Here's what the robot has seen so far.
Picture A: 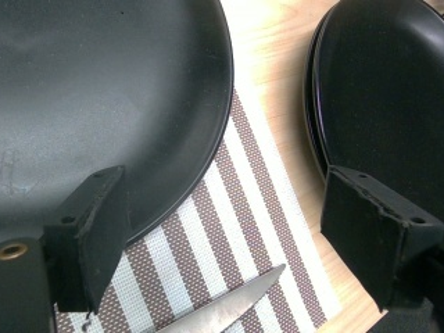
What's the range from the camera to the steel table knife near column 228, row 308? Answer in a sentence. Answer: From the viewpoint of this photo, the steel table knife near column 228, row 308 is 17.1 cm away.
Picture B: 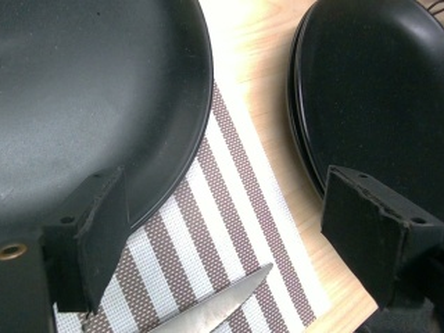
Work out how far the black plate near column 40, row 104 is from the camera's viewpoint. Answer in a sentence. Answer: From where the picture was taken, the black plate near column 40, row 104 is about 13.7 cm away.
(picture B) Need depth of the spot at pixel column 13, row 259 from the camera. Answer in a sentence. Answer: From the lens, the spot at pixel column 13, row 259 is about 5.8 cm away.
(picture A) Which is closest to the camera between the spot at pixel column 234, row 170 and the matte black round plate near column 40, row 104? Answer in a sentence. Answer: Comparing the spot at pixel column 234, row 170 with the matte black round plate near column 40, row 104, the nearer to the camera is the matte black round plate near column 40, row 104.
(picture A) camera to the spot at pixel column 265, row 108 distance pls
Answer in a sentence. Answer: The estimated depth of the spot at pixel column 265, row 108 from the camera is 20.9 cm.
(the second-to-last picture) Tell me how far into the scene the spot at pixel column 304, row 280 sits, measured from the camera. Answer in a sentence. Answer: The depth of the spot at pixel column 304, row 280 is 20.2 cm.
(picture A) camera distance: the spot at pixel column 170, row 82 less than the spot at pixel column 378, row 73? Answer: Yes
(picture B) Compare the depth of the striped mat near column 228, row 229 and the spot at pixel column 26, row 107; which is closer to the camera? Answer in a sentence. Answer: Of the striped mat near column 228, row 229 and the spot at pixel column 26, row 107, the lower depth value goes to the spot at pixel column 26, row 107.
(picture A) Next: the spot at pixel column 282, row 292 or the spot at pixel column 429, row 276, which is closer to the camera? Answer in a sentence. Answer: Of the spot at pixel column 282, row 292 and the spot at pixel column 429, row 276, the camera is closer to the spot at pixel column 429, row 276.
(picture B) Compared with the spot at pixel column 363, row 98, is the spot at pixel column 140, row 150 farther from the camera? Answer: No
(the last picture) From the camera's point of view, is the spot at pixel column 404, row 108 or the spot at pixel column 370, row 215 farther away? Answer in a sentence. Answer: Of the spot at pixel column 370, row 215 and the spot at pixel column 404, row 108, the one farther from the camera is the spot at pixel column 404, row 108.
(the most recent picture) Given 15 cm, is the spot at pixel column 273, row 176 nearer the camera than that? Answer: No
